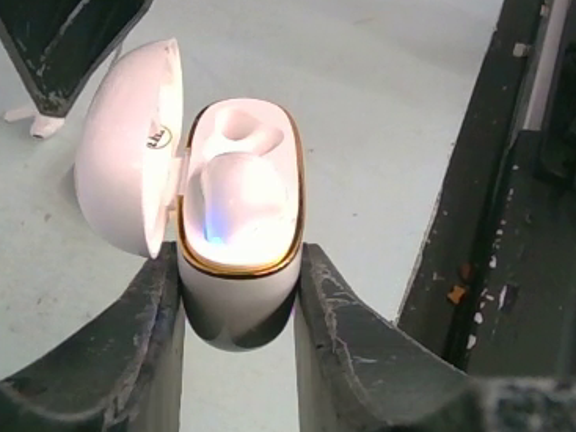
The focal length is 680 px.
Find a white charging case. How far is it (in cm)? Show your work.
Pixel: (217, 178)
Opposite edges: (85, 124), (301, 260)
Size in the image = sqrt((301 - 85)**2 + (260 - 124)**2) = 255 px
Actual size ~ 4.3 cm
Distance from the camera = focal length * actual size / size in the image = 680 * 4.3 / 255 = 11.5 cm
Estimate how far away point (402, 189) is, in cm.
35.6
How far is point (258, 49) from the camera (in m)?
0.41
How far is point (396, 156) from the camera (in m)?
0.37
